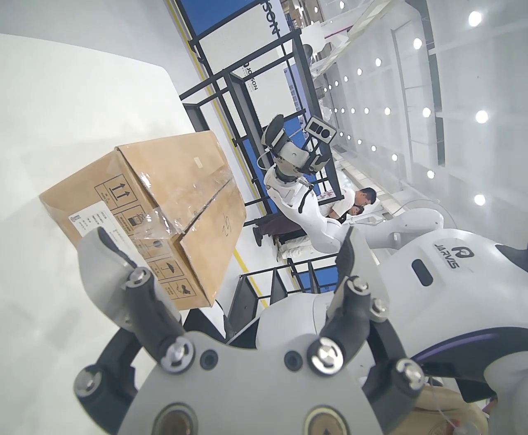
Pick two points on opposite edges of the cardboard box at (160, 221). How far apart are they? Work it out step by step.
Physical size ≈ 23.1 cm
Endpoints: (115, 148), (211, 304)
Apparent size = √((211 − 115)² + (304 − 148)²) = 183 px
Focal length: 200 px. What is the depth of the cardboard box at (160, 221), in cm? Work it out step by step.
Depth = focal length × physical size ÷ apparent size = 200 × 23.1 ÷ 183 = 25.2 cm
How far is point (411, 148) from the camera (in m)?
4.520
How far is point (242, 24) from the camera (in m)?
2.347
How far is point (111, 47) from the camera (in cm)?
126.5
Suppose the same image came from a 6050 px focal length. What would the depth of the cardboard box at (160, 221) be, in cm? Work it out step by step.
Depth = focal length × physical size ÷ apparent size = 6050 × 23.1 ÷ 183 = 763.7 cm
